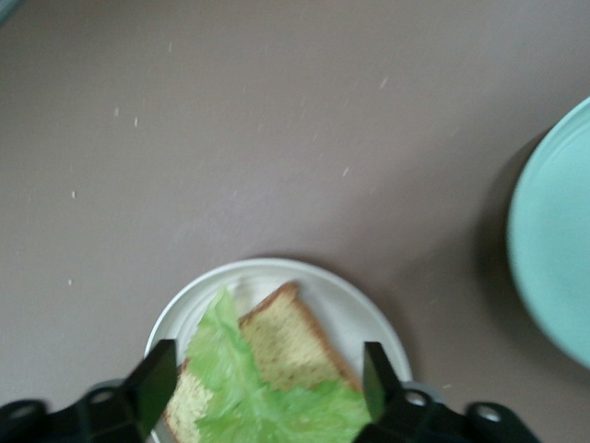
Could you estimate how far the bread @ x=286, y=340 is from the camera? Roughly is fine. -> 255 millimeters
How far does the leaf @ x=266, y=398 lie from the point of view of this shot? Roughly is fine. -> 238 millimeters
Please report the distance between the lens and the spot at x=76, y=71. Roughly is fine. -> 293 millimeters
I need to know which is nearer the camera, the spot at x=182, y=25 or the spot at x=215, y=425. -> the spot at x=215, y=425
